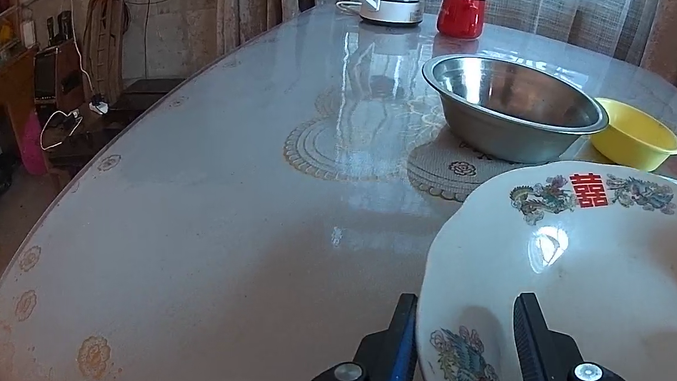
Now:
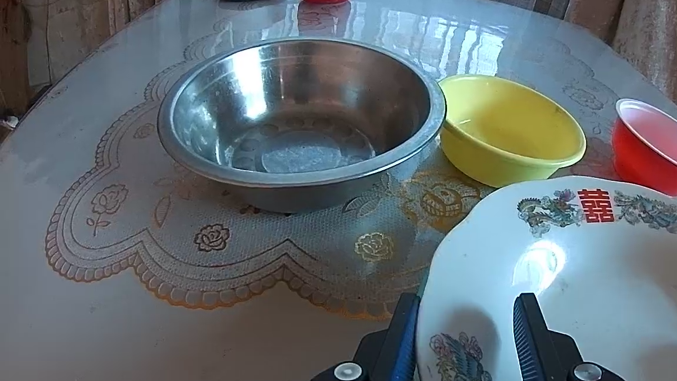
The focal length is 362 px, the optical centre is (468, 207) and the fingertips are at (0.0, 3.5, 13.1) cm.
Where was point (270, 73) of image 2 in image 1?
[481, 82]
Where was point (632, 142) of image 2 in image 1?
out of view
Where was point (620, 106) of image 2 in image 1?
out of view
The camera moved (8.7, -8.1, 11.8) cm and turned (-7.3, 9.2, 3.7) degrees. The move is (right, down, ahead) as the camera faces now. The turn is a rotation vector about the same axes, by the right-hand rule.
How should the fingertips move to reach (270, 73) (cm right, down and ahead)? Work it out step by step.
Same point in image 1: (481, 82)
Lens distortion: too large to triangulate
Estimated depth ≈ 22.3 cm
Right of the camera ≈ -14.4 cm
Down from the camera ≈ -9.8 cm
From the fingertips = (right, down, depth) - fingertips = (-14.4, -9.8, 22.3) - (0.0, 3.5, 13.1) = (-14.4, -13.3, 9.2) cm
If I closed now, would that point be between the fingertips? no
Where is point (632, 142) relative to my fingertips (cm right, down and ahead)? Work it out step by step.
Same point in image 1: out of view, so can't triangulate
Estimated depth ≈ 27.3 cm
Right of the camera ≈ 13.5 cm
Down from the camera ≈ -5.3 cm
From the fingertips = (right, down, depth) - fingertips = (13.5, -5.3, 27.3) - (0.0, 3.5, 13.1) = (13.5, -8.8, 14.2) cm
If I closed now, would that point be between the fingertips? no
